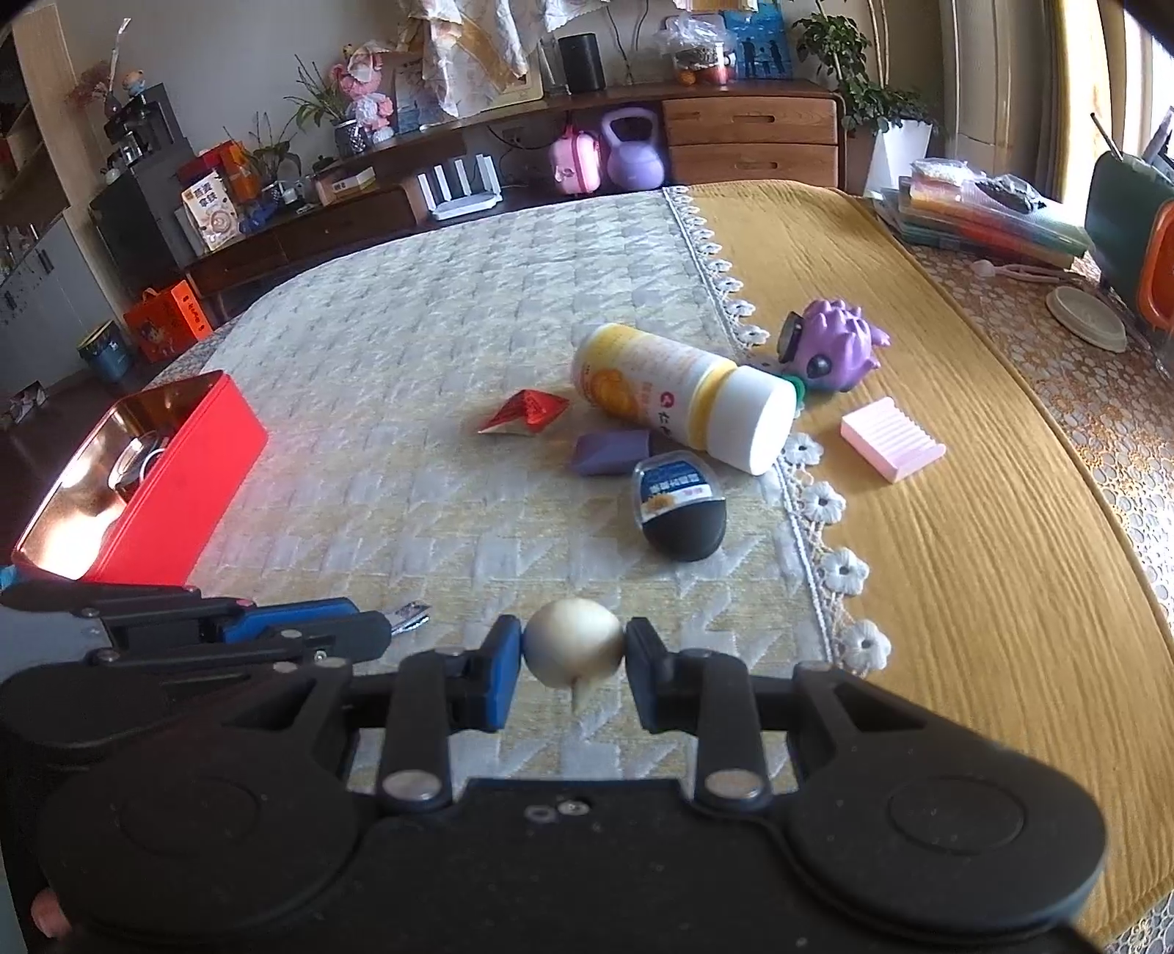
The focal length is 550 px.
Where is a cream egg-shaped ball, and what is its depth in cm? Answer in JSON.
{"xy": [572, 643], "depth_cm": 12.5}
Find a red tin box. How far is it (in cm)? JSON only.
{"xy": [140, 498], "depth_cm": 24.4}
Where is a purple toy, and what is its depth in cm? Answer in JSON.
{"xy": [825, 346], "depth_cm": 24.6}
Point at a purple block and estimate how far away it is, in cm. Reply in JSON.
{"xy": [605, 452], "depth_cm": 25.4}
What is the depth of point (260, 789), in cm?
4.9
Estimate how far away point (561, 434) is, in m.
0.291
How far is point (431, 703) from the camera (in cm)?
7.5
